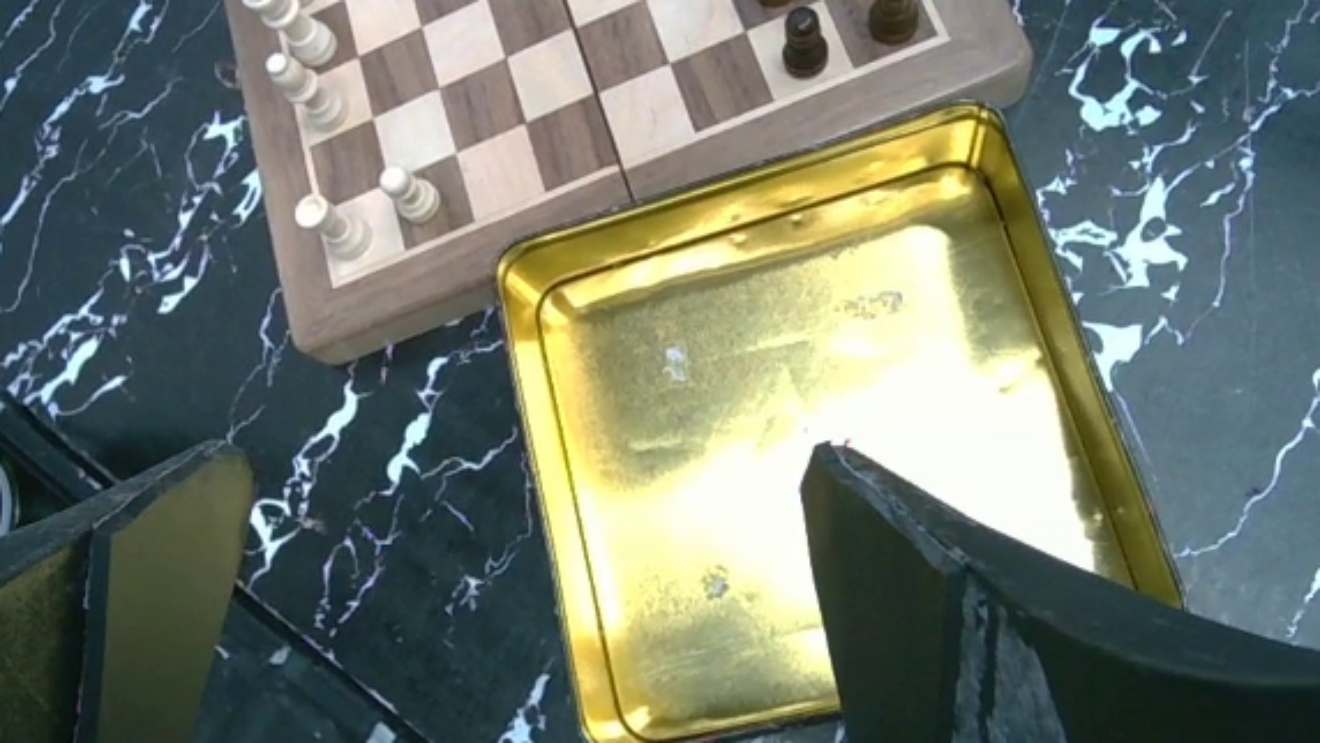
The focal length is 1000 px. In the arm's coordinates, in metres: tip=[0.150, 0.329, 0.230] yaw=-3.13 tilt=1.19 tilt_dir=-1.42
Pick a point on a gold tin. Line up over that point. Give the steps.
Gold tin: pixel (825, 303)
Going straight down, the gripper lands at: (745, 568)
Error right in the image ≈ 0.034 m
Error up in the image ≈ 0.091 m
Image right, in the arm's axes = (cos(yaw), sin(yaw)) = (cos(-3.13), sin(-3.13)) = (-1.000, -0.012)
Image up, in the arm's axes = (-sin(yaw), cos(yaw)) = (0.012, -1.000)
Move = error right × image right + error up × image up = 0.034 × (-1.000, -0.012) + 0.091 × (0.012, -1.000) = (-0.033, -0.091) m
Goal = tip + move = (0.150, 0.329) + (-0.033, -0.091) = (0.117, 0.238) m
Length of the move = √((-0.033)² + (-0.091)²) = 0.097 m
Lined up already (within 0.02 m)? 0.097 ≥ 0.02, so no
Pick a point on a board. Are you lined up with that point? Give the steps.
Board: pixel (552, 72)
Going straight down, the gripper lands at: (745, 568)
Error right in the image ≈ -0.058 m
Error up in the image ≈ 0.187 m
Image right, in the arm's axes = (cos(yaw), sin(yaw)) = (cos(-3.13), sin(-3.13)) = (-1.000, -0.012)
Image up, in the arm's axes = (-sin(yaw), cos(yaw)) = (0.012, -1.000)
Move = error right × image right + error up × image up = -0.058 × (-1.000, -0.012) + 0.187 × (0.012, -1.000) = (0.060, -0.186) m
Goal = tip + move = (0.150, 0.329) + (0.060, -0.186) = (0.210, 0.143) m
Length of the move = √(0.060² + (-0.186)²) = 0.195 m
Lined up (within 0.02 m)? 0.195 ≥ 0.02, so no
